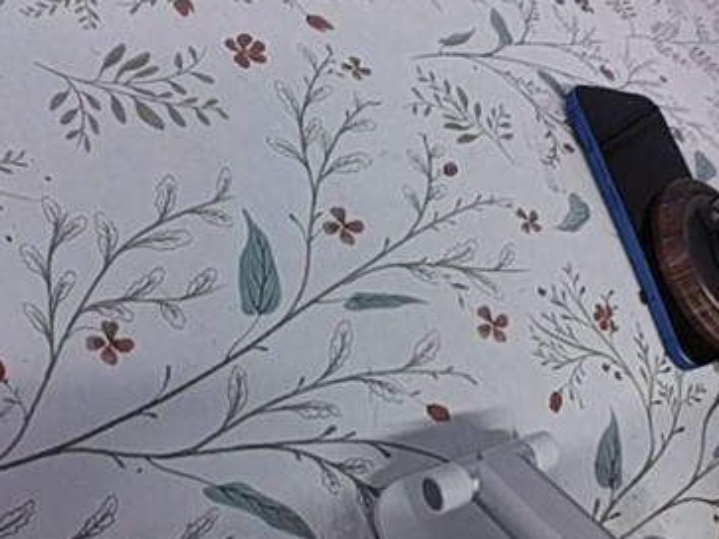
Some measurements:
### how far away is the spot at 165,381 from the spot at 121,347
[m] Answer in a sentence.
The estimated distance from the spot at 165,381 to the spot at 121,347 is 0.015 meters.

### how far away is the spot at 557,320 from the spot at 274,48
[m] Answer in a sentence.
The estimated distance from the spot at 557,320 to the spot at 274,48 is 0.150 meters.

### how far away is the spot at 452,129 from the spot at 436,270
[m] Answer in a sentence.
The estimated distance from the spot at 452,129 to the spot at 436,270 is 0.069 meters.

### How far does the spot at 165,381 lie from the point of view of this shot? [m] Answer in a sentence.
Looking through the camera, the spot at 165,381 is about 0.178 meters away.

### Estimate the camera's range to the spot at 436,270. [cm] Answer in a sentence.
From the lens, the spot at 436,270 is about 23.3 centimeters away.

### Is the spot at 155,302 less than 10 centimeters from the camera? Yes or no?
No

